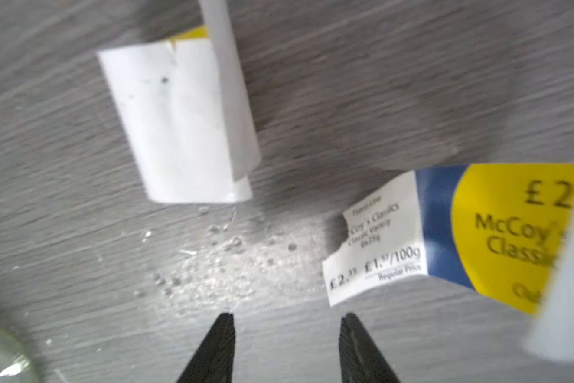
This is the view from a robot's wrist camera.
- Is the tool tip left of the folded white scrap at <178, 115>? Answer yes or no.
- No.
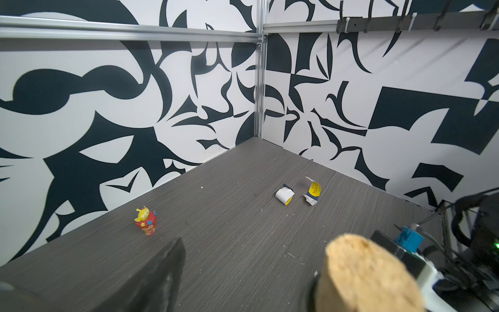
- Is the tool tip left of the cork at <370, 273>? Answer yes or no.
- Yes.
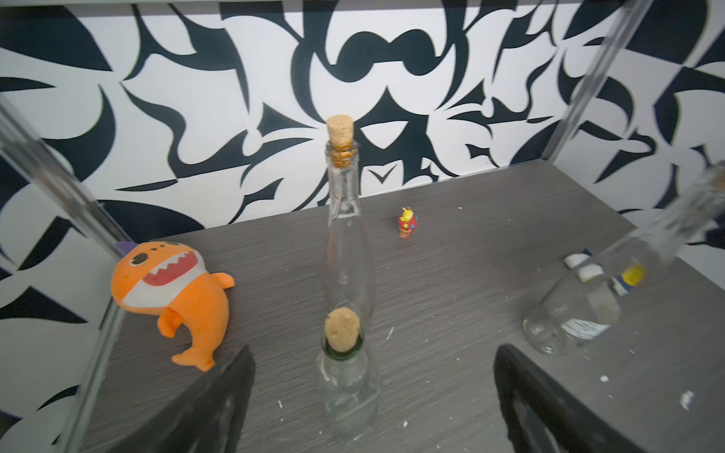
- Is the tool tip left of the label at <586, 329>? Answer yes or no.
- Yes.
